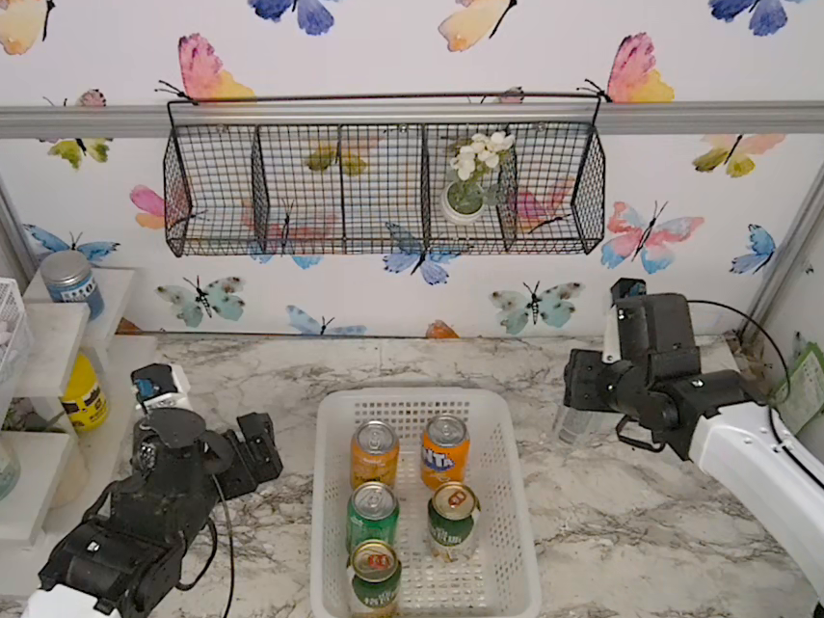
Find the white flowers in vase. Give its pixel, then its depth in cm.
(463, 199), 97.4 cm
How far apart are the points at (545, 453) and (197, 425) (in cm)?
64.4
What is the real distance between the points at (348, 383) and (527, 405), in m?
0.287
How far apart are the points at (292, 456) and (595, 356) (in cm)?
48.0
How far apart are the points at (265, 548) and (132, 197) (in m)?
0.549
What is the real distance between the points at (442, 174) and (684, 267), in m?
0.486
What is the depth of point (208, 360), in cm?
120.4
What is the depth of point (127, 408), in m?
1.121
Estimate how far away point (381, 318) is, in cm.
122.7
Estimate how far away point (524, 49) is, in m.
0.915
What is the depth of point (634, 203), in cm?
107.8
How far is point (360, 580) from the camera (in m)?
0.829
